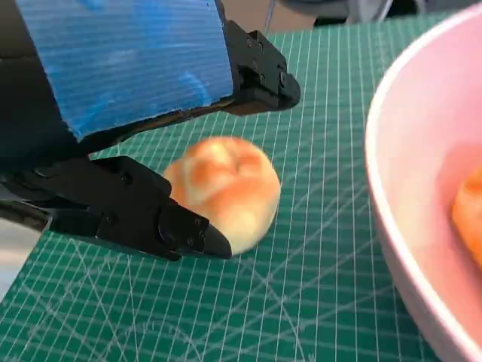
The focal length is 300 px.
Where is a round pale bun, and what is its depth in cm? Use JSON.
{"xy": [221, 191], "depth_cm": 16.4}
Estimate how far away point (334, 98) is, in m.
0.251
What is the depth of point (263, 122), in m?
0.253
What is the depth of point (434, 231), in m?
0.148
